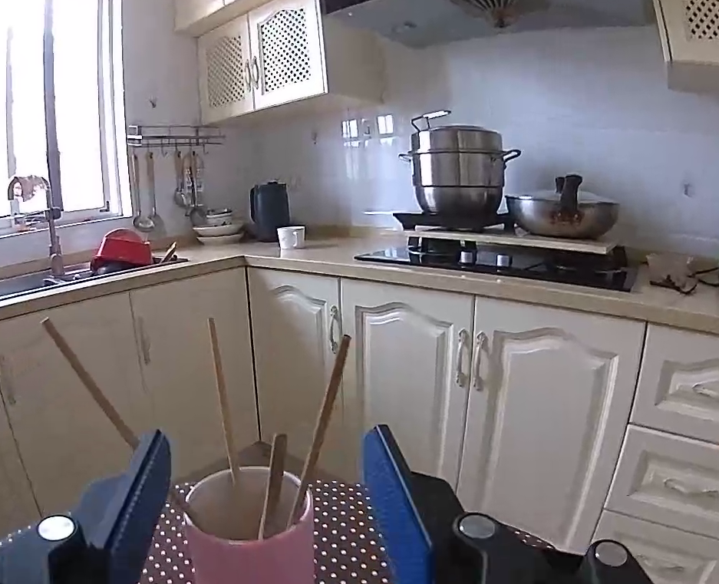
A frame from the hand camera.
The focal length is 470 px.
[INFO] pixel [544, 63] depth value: 1284 millimeters.
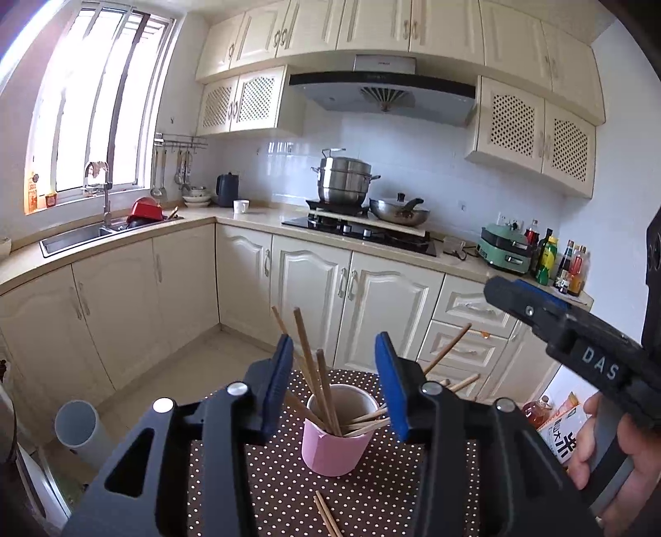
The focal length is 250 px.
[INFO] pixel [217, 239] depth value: 1226 millimeters.
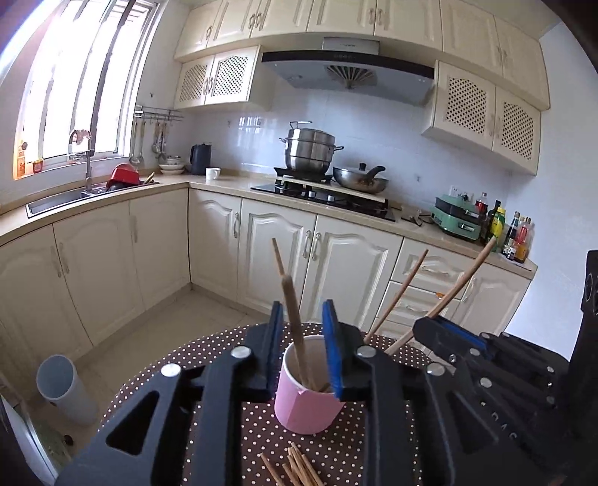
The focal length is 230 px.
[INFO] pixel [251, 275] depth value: 1203 millimeters.
